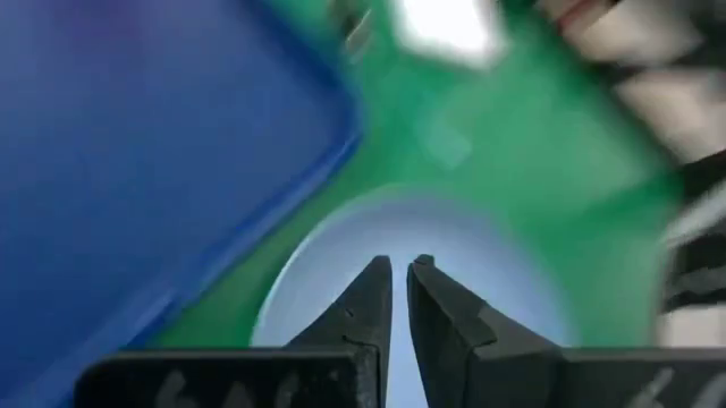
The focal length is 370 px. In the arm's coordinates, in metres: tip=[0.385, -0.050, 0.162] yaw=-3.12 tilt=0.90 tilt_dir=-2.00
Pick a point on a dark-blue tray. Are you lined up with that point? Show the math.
Dark-blue tray: pixel (179, 113)
Spot straight below the gripper: (265, 328)
Gap right in the image ≈ -0.078 m
Gap up in the image ≈ 0.137 m
Image right, in the arm's axes = (cos(yaw), sin(yaw)) = (cos(-3.12), sin(-3.12)) = (-1.000, -0.022)
Image up, in the arm's axes = (-sin(yaw), cos(yaw)) = (0.022, -1.000)
Move = gap right · image right + gap up · image up = -0.078 · (-1.000, -0.022) + 0.137 · (0.022, -1.000) = (0.081, -0.135) m
New position = tip + move = (0.385, -0.050) + (0.081, -0.135) = (0.466, -0.185) m
Length of the move = √(0.081² + (-0.135)²) = 0.157 m
Lined up (within 0.02 m)? 0.157 ≥ 0.02, so no
